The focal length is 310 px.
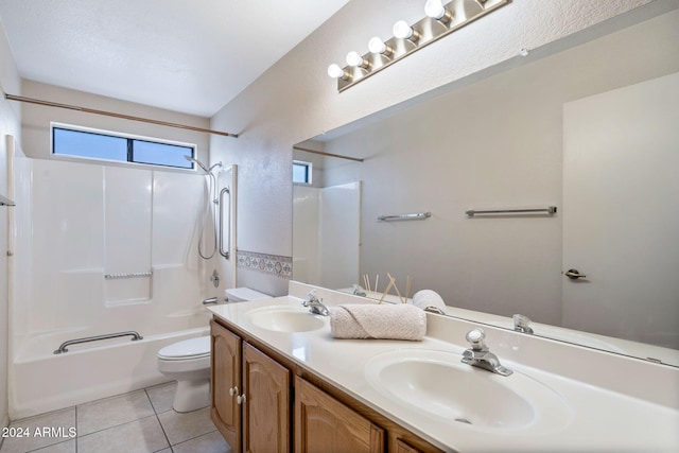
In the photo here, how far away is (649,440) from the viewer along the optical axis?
632mm

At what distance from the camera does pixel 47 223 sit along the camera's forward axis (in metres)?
2.65

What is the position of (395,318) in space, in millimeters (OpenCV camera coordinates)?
(211, 350, 1193)

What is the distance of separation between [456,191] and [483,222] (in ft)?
0.54

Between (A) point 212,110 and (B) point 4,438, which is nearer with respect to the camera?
(B) point 4,438

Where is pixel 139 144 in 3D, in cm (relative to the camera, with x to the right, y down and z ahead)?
(-214, -87, 337)

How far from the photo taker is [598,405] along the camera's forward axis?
0.76 meters

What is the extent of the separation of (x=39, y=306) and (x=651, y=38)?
3.93 meters

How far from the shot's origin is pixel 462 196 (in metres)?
1.24

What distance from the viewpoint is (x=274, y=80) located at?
2.46 meters

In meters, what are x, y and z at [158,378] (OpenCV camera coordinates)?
(-1.46, 1.23, 2.54)

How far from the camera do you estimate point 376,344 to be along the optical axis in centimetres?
117

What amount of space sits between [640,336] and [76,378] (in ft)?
10.3

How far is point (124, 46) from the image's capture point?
2199mm

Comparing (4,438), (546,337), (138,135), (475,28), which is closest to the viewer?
(546,337)

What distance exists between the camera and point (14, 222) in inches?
86.5

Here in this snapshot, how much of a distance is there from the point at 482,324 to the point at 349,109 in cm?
126

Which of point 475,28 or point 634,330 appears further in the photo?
point 475,28

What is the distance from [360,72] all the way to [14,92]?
2687 mm

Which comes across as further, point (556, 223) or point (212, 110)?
point (212, 110)

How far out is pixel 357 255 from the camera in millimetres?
1696

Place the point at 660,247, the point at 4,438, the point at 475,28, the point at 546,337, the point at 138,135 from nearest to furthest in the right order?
the point at 660,247 < the point at 546,337 < the point at 475,28 < the point at 4,438 < the point at 138,135

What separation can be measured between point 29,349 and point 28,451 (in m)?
0.89
